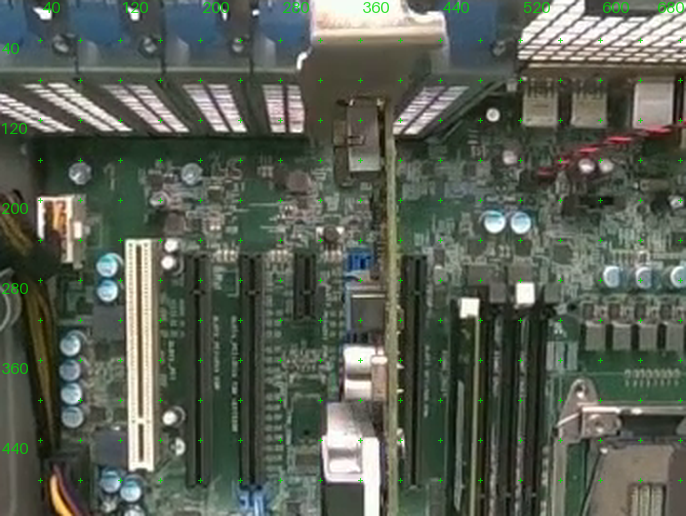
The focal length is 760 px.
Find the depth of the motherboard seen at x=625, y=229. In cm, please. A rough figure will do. 30 cm
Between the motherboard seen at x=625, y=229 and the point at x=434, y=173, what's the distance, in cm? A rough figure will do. 8 cm
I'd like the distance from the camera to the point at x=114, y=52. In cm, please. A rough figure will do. 18 cm
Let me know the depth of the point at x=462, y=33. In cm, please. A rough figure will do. 17 cm
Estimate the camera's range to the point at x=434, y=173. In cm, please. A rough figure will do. 29 cm
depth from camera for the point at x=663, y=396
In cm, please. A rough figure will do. 30 cm
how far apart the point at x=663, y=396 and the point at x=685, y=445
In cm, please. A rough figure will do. 2 cm
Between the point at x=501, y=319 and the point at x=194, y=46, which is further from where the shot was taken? the point at x=501, y=319
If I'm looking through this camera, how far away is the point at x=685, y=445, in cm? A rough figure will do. 30 cm
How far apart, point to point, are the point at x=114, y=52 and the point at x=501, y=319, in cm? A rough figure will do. 17 cm
